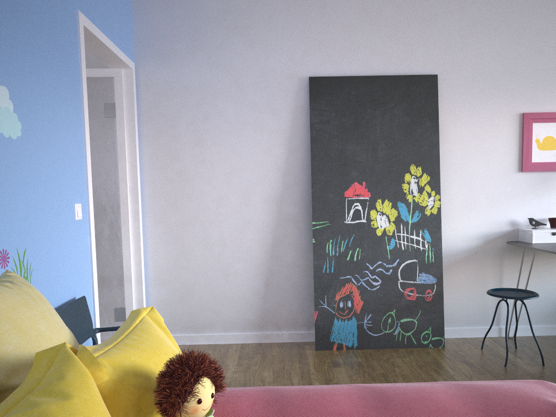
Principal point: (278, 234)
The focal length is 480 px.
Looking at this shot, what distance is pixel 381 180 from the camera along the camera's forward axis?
3553 mm

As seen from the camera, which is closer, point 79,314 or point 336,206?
point 79,314

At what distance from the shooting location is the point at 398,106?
3.56m

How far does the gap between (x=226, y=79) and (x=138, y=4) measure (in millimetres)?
837

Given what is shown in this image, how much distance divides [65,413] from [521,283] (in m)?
3.67

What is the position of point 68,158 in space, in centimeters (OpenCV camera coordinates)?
(-102, -37, 235)

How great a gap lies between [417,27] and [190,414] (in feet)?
11.0

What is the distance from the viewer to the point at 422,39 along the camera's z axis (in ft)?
11.7

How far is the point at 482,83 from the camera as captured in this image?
3611mm

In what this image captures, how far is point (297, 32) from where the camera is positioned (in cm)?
356

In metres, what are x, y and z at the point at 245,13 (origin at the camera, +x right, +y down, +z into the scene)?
(-0.24, -1.63, 3.54)

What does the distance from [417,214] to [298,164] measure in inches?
37.5

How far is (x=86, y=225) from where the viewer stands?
2554 mm

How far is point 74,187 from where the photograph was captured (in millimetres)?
2417

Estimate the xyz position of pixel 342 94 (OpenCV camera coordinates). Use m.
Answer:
(0.48, -1.04, 3.56)

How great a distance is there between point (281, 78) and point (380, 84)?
28.9 inches

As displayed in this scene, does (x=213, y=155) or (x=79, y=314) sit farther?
(x=213, y=155)

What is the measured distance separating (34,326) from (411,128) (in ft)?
9.84

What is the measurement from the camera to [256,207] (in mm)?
3664

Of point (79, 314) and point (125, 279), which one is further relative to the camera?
point (125, 279)

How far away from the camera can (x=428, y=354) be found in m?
3.39
